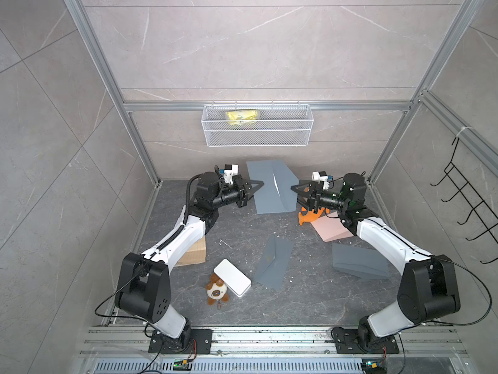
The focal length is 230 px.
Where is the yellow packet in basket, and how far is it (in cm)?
(236, 117), 85.4 cm
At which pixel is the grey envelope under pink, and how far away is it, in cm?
(271, 270), 90.6 cm
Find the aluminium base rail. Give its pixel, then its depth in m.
(102, 350), 0.746 m
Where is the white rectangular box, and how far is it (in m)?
(235, 280), 0.834 m
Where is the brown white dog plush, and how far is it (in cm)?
(217, 289), 82.7 cm
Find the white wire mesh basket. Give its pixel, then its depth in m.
(228, 125), 0.910 m
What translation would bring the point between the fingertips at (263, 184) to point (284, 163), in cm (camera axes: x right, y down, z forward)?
7.6, -7.6, 4.8
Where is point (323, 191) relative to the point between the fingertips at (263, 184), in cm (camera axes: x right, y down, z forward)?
19.2, 2.4, -3.1
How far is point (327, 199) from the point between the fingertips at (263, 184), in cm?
21.1
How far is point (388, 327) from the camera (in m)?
0.58
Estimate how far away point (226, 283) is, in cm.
83.1
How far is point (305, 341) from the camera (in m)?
0.77
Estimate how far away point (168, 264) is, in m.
0.47
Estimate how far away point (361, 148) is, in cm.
113.1
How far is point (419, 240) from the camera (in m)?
0.95
